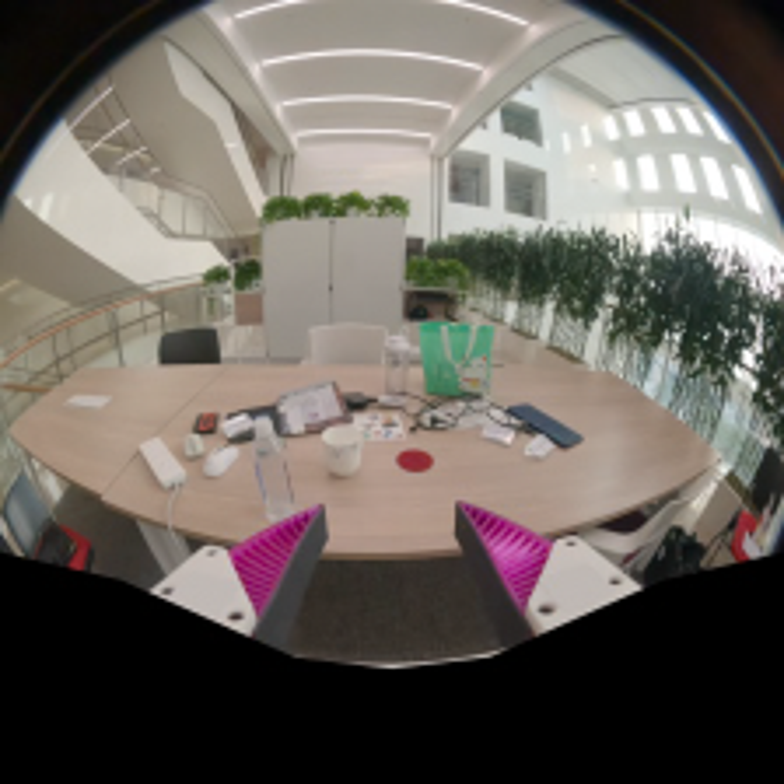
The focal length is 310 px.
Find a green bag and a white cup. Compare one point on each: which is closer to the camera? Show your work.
Green bag: pixel (456, 358), depth: about 104.5 cm
White cup: pixel (341, 442), depth: about 67.2 cm
Compare the depths: 67.2 < 104.5
Closer to the camera: white cup
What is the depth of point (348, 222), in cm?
284.2
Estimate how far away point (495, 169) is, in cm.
524.7
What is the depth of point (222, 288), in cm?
300.9
